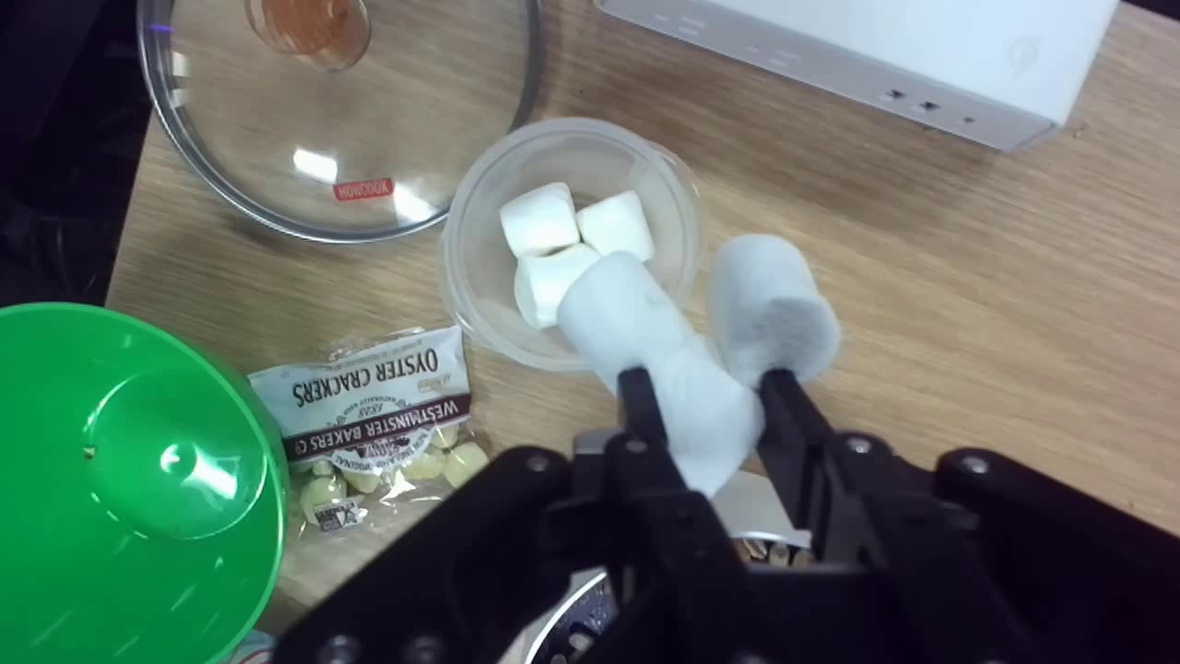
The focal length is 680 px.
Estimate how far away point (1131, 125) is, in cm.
29.4
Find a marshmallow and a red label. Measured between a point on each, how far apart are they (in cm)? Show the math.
Marshmallow: at (538, 219), depth ~ 24.2 cm
Red label: at (366, 187), depth ~ 28.3 cm
Difference in the image plane ~ 7.8 cm
Depth difference = 28.3 - 24.2 = 4.1 cm
Distance = sqrt(difference in the image plane**2 + depth difference**2) = sqrt(7.8**2 + 4.1**2) = 8.8 cm
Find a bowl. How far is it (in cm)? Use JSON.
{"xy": [145, 464], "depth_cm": 31.4}
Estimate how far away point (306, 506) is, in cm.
30.5
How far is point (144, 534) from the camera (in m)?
0.32
